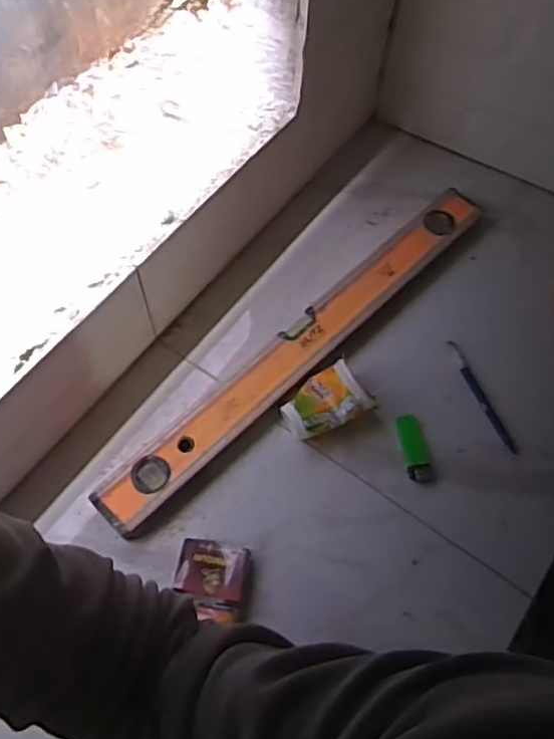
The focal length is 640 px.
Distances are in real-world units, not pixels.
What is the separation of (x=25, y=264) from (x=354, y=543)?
5.313 feet

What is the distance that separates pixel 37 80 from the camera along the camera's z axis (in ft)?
6.76

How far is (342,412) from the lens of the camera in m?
0.69

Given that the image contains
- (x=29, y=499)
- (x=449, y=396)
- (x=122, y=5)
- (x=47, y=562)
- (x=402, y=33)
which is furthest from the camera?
(x=122, y=5)

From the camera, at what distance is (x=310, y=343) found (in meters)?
0.74

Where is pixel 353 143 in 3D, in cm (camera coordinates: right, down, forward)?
(11.0, -32.5, 91.7)

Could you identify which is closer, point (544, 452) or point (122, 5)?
point (544, 452)

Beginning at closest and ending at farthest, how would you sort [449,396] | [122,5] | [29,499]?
[29,499] < [449,396] < [122,5]

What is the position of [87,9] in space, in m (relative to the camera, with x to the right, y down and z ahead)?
(-0.601, -1.144, 2.035)

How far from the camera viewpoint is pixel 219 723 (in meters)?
0.29

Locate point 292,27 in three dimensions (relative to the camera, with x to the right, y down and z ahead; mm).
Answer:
(16, -349, 653)

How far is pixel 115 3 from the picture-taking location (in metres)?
2.10

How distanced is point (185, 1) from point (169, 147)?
702 millimetres

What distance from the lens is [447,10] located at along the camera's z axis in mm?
775

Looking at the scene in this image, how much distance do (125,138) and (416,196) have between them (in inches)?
59.67

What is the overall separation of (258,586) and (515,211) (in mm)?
611

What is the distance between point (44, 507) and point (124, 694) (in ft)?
1.27

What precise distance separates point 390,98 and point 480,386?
424mm

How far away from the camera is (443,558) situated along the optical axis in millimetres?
665

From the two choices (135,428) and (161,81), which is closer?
(135,428)

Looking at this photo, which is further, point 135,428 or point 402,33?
point 402,33

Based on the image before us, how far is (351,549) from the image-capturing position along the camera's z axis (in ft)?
2.21

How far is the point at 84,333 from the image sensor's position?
0.63 meters
